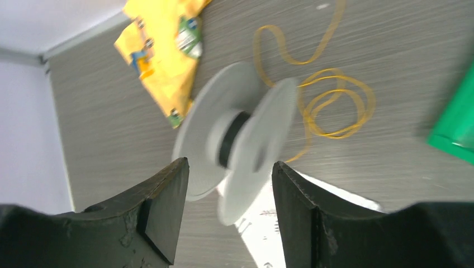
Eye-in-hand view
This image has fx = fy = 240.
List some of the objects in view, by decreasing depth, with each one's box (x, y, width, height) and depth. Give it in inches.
- yellow plastic bag: [115, 0, 96, 128]; 18.5 in
- yellow string: [253, 0, 123, 162]; 14.9 in
- green plastic bin: [428, 64, 46, 100]; 10.7 in

